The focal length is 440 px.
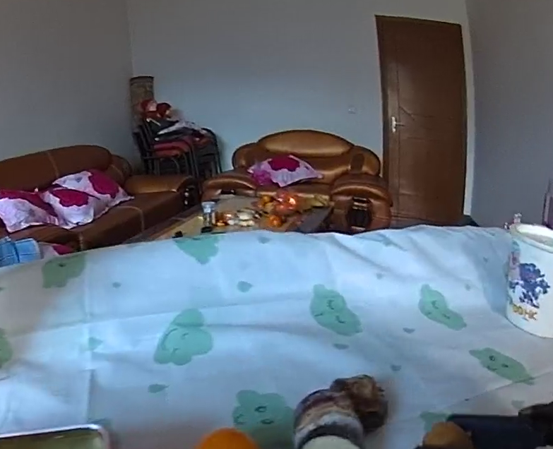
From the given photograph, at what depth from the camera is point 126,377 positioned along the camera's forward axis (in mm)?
293

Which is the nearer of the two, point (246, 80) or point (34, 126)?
point (34, 126)

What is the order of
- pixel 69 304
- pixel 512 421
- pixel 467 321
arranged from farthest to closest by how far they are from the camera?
pixel 467 321 > pixel 69 304 > pixel 512 421

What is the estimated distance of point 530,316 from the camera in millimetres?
392

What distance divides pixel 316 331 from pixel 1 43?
3423 mm

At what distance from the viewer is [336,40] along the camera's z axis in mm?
4119

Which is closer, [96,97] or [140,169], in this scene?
[96,97]

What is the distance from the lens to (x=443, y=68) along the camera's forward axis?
13.155 feet

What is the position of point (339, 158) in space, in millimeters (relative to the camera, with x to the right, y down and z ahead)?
(580, -610, 3885)

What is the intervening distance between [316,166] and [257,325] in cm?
351.6

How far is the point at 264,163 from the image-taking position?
3.702 metres

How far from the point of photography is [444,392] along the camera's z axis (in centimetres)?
28.8

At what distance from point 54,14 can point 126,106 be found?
1.368 m

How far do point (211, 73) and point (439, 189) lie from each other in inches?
101.71

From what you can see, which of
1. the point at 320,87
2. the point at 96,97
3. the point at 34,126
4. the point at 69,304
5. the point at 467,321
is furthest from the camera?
the point at 320,87

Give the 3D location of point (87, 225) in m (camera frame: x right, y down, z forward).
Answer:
(-1.106, -0.025, 2.395)

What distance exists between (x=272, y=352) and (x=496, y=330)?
0.788ft

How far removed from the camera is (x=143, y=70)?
4.498 m

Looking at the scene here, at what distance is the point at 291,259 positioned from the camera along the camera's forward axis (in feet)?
1.414

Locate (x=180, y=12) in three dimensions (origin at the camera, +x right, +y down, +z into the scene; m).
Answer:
(-0.874, -2.387, 4.289)

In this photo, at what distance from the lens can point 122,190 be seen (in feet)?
10.620

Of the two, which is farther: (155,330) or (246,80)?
(246,80)

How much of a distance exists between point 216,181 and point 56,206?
1479mm
